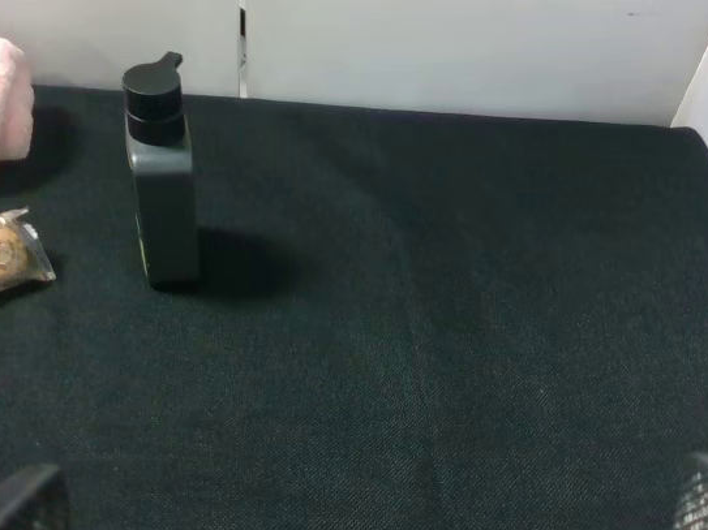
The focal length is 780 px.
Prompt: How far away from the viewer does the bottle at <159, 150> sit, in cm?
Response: approximately 45.3 centimetres

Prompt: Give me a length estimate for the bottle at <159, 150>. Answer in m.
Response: approximately 0.137 metres

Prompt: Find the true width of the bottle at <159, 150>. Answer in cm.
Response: approximately 3.4 centimetres

